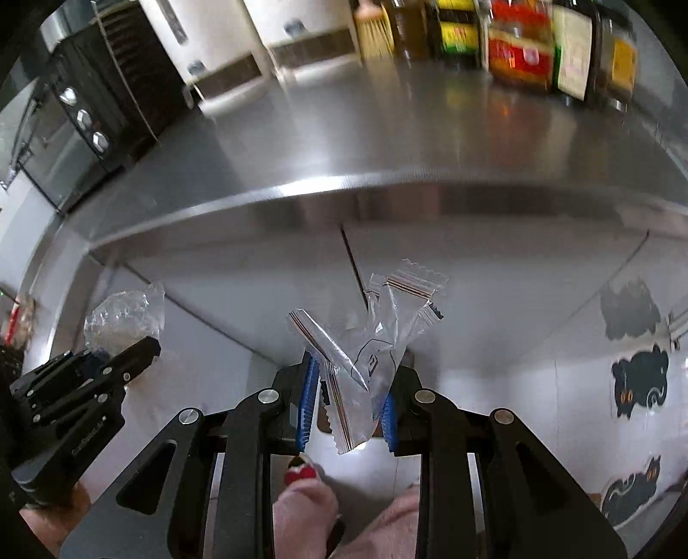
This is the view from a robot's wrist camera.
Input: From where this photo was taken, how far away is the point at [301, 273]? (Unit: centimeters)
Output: 30.4 centimetres, roughly.
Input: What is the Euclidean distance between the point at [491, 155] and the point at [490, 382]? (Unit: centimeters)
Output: approx 81.0 centimetres
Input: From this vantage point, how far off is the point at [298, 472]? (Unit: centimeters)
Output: Estimated at 69.0 centimetres.
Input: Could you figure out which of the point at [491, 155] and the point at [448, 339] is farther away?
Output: The point at [448, 339], by depth.
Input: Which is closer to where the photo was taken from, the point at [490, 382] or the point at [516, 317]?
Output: The point at [516, 317], it seems.
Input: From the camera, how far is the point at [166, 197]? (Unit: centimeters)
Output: It's about 23.6 centimetres away.
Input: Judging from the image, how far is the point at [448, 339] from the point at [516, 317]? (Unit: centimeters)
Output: Estimated: 14.7 centimetres.
